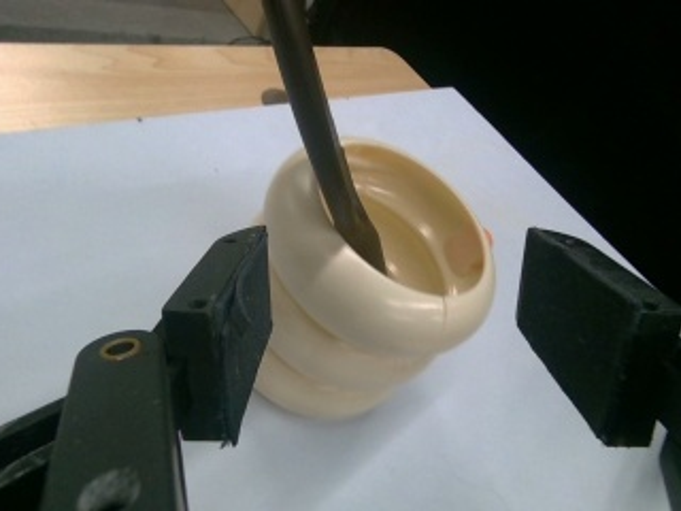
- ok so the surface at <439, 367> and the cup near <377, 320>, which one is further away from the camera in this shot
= surface at <439, 367>
